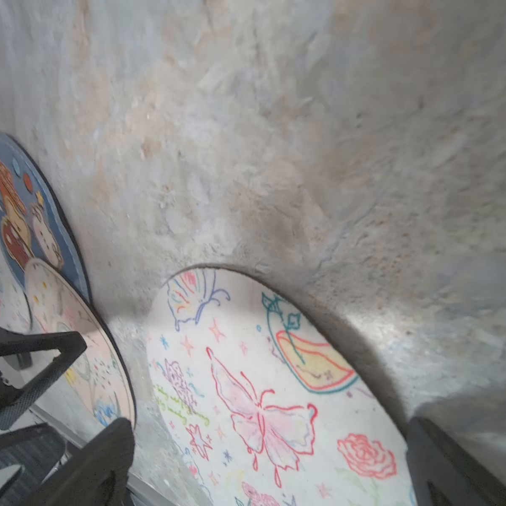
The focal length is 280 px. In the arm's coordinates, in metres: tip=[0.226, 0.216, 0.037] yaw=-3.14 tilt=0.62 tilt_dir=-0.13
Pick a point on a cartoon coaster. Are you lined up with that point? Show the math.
Cartoon coaster: pixel (283, 431)
Spot straight below the gripper: (310, 376)
Offset right in the image ≈ -0.013 m
Offset up in the image ≈ -0.038 m
Image right, in the arm's axes = (cos(yaw), sin(yaw)) = (cos(-3.14), sin(-3.14)) = (-1.000, -0.002)
Image up, in the arm's axes = (-sin(yaw), cos(yaw)) = (0.002, -1.000)
Move = offset right × image right + offset up × image up = -0.013 × (-1.000, -0.002) + (-0.038) × (0.002, -1.000) = (0.013, 0.038) m
Target = tip + move = (0.226, 0.216) + (0.013, 0.038) = (0.239, 0.254) m
Length of the move = √(0.013² + 0.038²) = 0.040 m
Lined up (within 0.02 m)? 0.040 ≥ 0.02, so no
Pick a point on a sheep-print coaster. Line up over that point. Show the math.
Sheep-print coaster: pixel (97, 378)
Spot straight below the gripper: (310, 376)
Offset right in the image ≈ -0.217 m
Offset up in the image ≈ -0.114 m
Image right, in the arm's axes = (cos(yaw), sin(yaw)) = (cos(-3.14), sin(-3.14)) = (-1.000, -0.002)
Image up, in the arm's axes = (-sin(yaw), cos(yaw)) = (0.002, -1.000)
Move = offset right × image right + offset up × image up = -0.217 × (-1.000, -0.002) + (-0.114) × (0.002, -1.000) = (0.217, 0.114) m
Target = tip + move = (0.226, 0.216) + (0.217, 0.114) = (0.443, 0.330) m
Length of the move = √(0.217² + 0.114²) = 0.245 m
Lined up before moving (within 0.02 m)? 0.245 ≥ 0.02, so no
